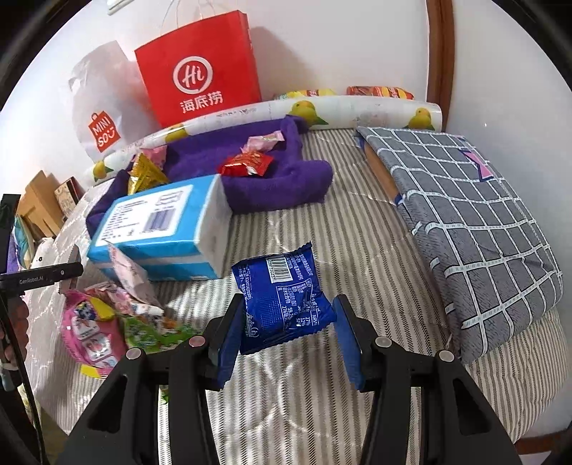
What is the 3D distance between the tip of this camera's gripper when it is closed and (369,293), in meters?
0.078

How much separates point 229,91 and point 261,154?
19.5cm

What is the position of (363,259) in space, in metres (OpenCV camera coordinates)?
(0.066, 0.014, 0.193)

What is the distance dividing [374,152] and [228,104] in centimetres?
30.3

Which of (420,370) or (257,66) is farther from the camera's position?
(257,66)

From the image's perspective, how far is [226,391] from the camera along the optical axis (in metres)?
0.130

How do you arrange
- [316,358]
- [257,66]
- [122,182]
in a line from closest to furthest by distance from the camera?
[316,358] < [122,182] < [257,66]

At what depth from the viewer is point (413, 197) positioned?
0.181 m

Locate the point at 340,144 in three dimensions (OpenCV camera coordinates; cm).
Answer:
(8.4, -16.8, 34.1)

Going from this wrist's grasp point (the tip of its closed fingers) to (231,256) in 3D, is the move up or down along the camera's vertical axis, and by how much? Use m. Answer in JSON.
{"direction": "up", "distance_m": 0.024}

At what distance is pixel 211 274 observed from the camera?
0.185m

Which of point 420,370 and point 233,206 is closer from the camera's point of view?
point 420,370

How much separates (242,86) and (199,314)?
403mm

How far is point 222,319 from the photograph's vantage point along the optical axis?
9.0 centimetres

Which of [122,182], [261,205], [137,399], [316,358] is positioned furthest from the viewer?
[122,182]

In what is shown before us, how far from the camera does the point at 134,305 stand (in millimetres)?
163

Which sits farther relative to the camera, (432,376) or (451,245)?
(451,245)

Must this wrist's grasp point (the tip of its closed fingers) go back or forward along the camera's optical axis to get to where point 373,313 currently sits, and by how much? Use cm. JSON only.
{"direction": "forward", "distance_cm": 3.0}

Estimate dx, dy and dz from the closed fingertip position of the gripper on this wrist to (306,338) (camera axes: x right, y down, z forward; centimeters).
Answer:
(1.1, 3.4, 2.4)

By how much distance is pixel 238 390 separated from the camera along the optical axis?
13.1 centimetres

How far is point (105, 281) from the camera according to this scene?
19.2 cm

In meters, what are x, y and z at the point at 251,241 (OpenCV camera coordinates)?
(-0.040, -0.002, 0.220)

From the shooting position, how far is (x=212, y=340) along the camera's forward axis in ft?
0.249

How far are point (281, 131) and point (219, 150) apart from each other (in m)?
0.121

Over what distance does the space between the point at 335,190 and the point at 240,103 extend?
0.939 feet

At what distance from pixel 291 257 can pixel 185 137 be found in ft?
1.227

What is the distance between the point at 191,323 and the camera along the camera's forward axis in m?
0.167
